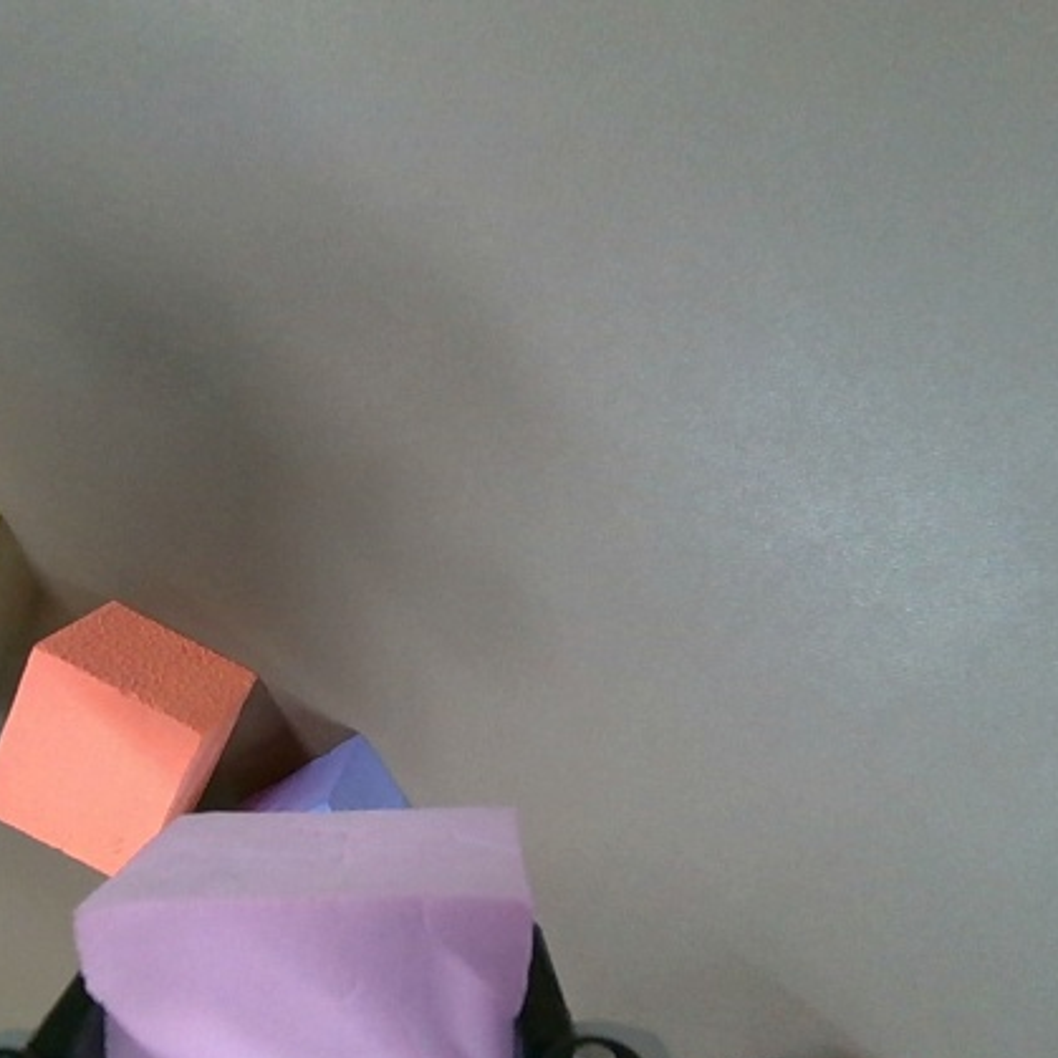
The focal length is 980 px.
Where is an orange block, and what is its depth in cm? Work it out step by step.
Pixel: (124, 708)
Edges: (55, 845), (164, 628)
Span in the image = √((164 - 55)² + (845 - 628)²) = 243 px
Real span ≈ 8.0 cm
Distance from the camera = focal length × real span / span in the image = 980 × 8.0 / 243 = 32.3 cm
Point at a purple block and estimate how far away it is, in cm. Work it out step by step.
Pixel: (306, 978)
Edges: (107, 1010), (516, 1010)
Span in the image = 516 - 107 = 409 px
Real span ≈ 5.5 cm
Distance from the camera = focal length × real span / span in the image = 980 × 5.5 / 409 = 13.2 cm
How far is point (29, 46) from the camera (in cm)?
30.8
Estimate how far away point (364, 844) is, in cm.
15.3
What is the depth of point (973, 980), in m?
0.34
